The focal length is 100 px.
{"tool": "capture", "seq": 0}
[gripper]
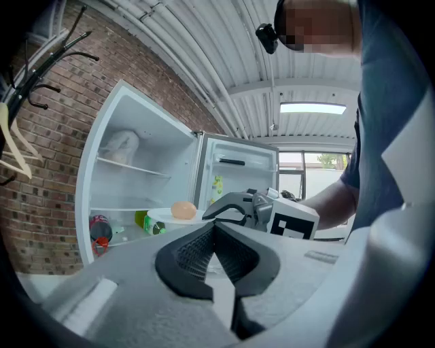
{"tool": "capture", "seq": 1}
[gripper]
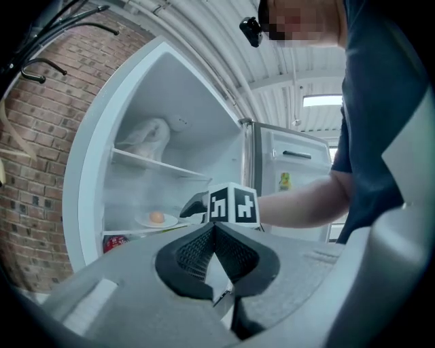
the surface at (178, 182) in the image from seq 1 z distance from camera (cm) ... 63.2
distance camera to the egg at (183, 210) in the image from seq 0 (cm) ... 19.9
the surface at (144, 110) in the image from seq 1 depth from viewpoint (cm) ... 30.5
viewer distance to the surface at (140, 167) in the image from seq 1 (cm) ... 46.0
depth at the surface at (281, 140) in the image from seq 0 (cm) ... 278.4
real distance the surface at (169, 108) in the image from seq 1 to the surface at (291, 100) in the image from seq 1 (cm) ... 242.7
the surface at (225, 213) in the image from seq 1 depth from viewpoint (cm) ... 14.1
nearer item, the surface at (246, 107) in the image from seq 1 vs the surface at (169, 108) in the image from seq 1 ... surface at (169, 108) in the image from seq 1
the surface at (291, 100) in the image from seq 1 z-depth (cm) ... 155.6
